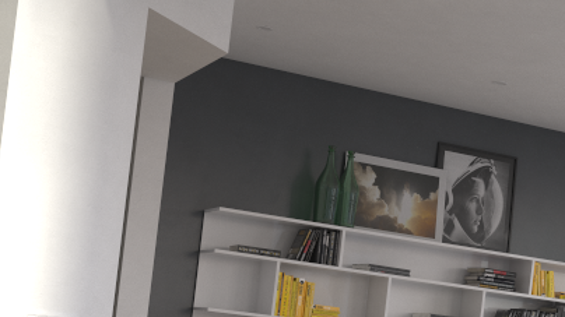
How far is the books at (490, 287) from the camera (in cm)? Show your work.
Endpoints: (465, 284), (516, 289)
Physical span ≈ 33.9 cm
Span in pixels = √((516 - 465)² + (289 - 284)²) = 51 px
Focal length ≈ 1240 px
Depth = focal length × physical span / span in pixels = 1240 × 33.9 / 51 = 824.2 cm
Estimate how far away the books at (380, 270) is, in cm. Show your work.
Endpoints: (350, 265), (410, 273)
Physical span ≈ 39.0 cm
Span in pixels = √((410 - 350)² + (273 - 265)²) = 61 px
Depth = focal length × physical span / span in pixels = 1240 × 39.0 / 61 = 792.8 cm
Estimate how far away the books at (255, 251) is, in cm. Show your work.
Endpoints: (229, 247), (281, 254)
Physical span ≈ 32.0 cm
Span in pixels = √((281 - 229)² + (254 - 247)²) = 52 px
Depth = focal length × physical span / span in pixels = 1240 × 32.0 / 52 = 763.1 cm
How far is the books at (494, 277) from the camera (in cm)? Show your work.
Endpoints: (466, 273), (515, 277)
Physical span ≈ 32.9 cm
Span in pixels = √((515 - 466)² + (277 - 273)²) = 49 px
Depth = focal length × physical span / span in pixels = 1240 × 32.9 / 49 = 832.6 cm
